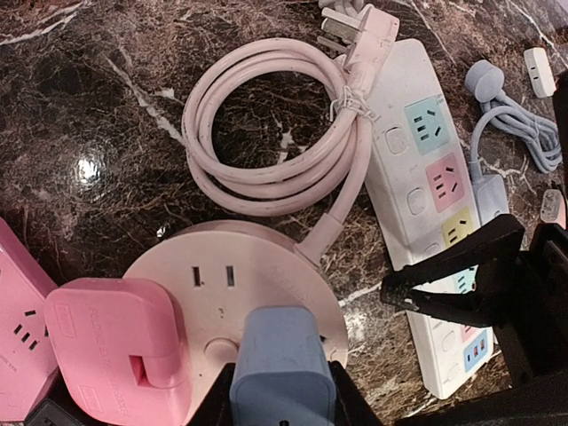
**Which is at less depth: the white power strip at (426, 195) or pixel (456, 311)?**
It looks like pixel (456, 311) is nearer.

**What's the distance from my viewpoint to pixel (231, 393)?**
It's roughly 6.8 cm from the lens.

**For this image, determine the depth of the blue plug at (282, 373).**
Maybe 6.7 cm.

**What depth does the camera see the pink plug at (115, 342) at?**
Somewhere near 9.2 cm.

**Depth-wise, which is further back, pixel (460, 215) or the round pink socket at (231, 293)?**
I'd go with pixel (460, 215).

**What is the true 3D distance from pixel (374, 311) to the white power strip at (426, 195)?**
Roughly 9.5 cm in a straight line.

